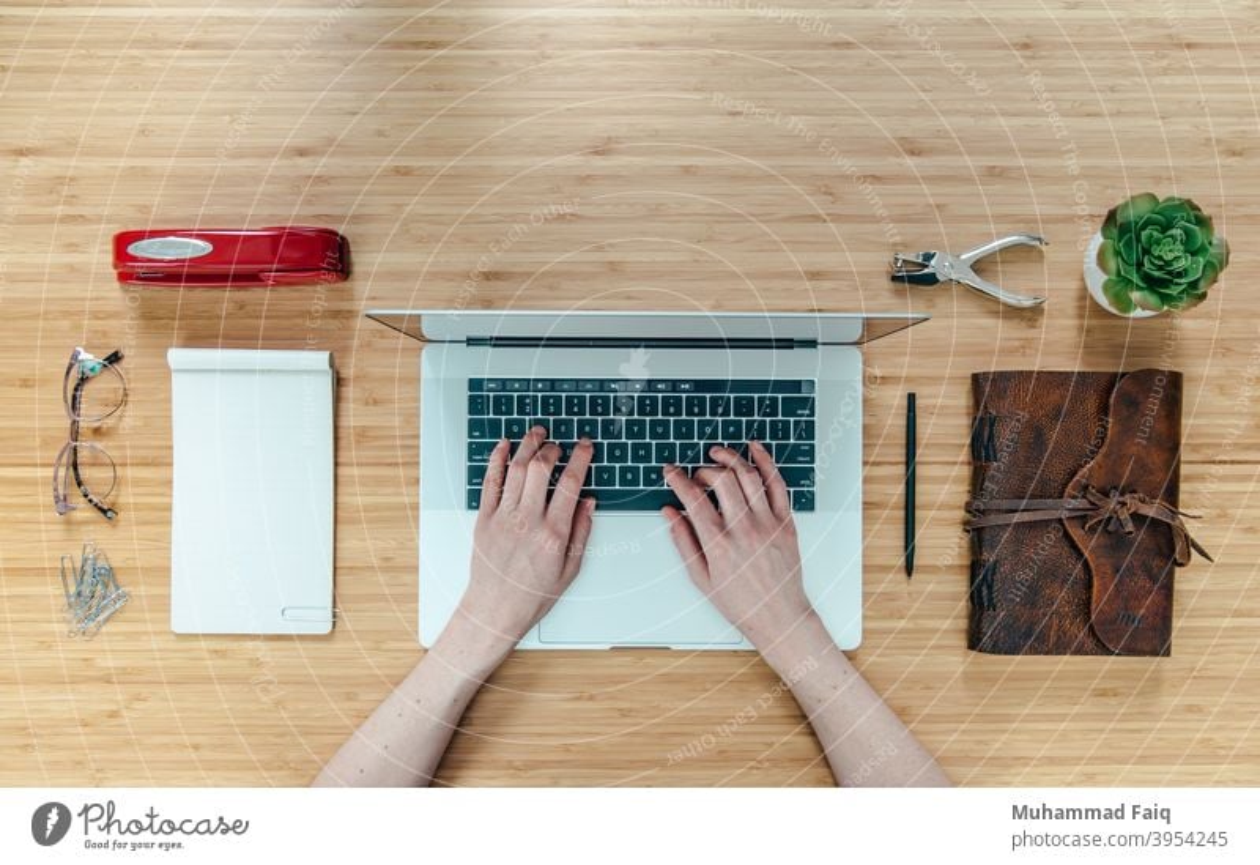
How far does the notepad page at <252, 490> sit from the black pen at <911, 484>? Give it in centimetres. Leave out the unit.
53.3
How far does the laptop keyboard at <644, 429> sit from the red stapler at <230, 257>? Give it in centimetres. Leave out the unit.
34.8
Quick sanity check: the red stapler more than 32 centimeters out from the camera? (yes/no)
yes
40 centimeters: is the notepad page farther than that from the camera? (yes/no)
yes
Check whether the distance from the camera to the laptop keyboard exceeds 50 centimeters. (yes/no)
yes
